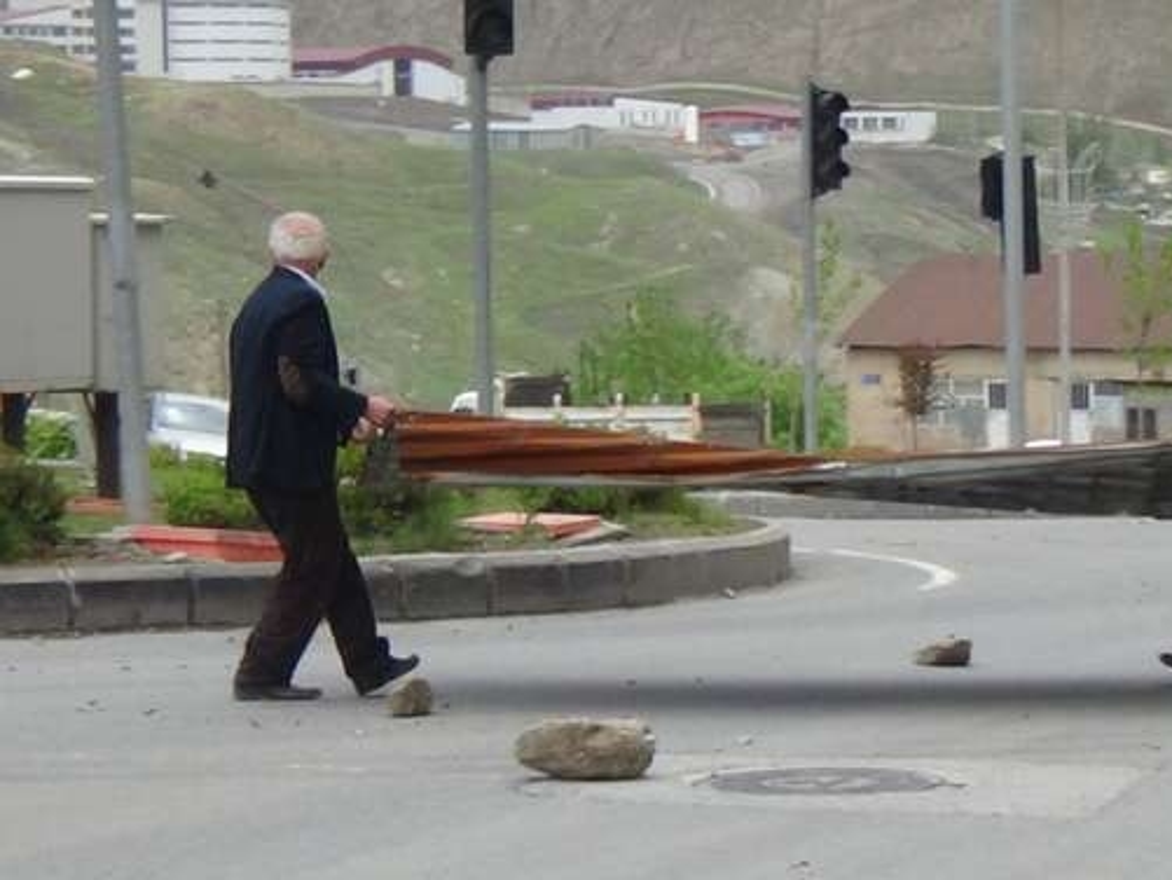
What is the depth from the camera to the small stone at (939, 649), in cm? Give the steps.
Edges: (913, 655), (972, 654)
Actual size across the view: about 23.4 cm
Apparent size = sqrt((972 - 913)^2 + (655 - 654)^2) = 59 px
Focal length: about 3460 px
Distance from the camera = focal length * actual size / apparent size = 3460 * 23.4 / 59 = 1372.3 cm
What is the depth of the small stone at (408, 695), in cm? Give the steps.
Edges: (387, 699), (435, 699)
Actual size across the view: about 16.8 cm
Apparent size = 435 - 387 = 48 px
Distance from the camera = focal length * actual size / apparent size = 3460 * 16.8 / 48 = 1211.0 cm
